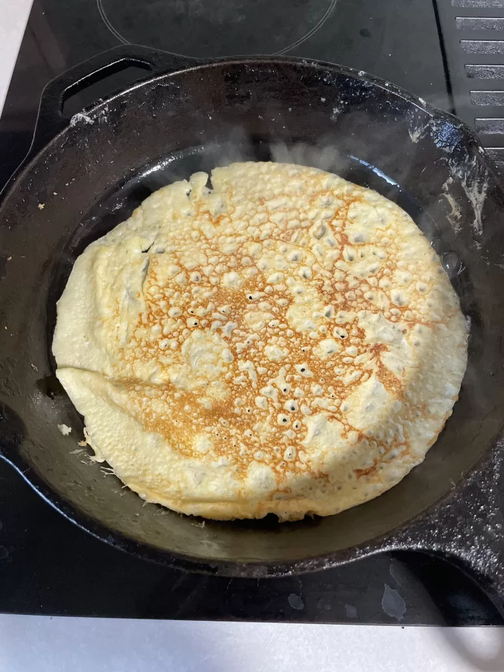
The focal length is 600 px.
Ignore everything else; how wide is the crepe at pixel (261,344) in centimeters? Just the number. 24.6
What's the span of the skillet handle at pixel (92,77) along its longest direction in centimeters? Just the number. 10.8
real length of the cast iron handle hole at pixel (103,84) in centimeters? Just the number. 7.1
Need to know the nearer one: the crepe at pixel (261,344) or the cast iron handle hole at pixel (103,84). crepe
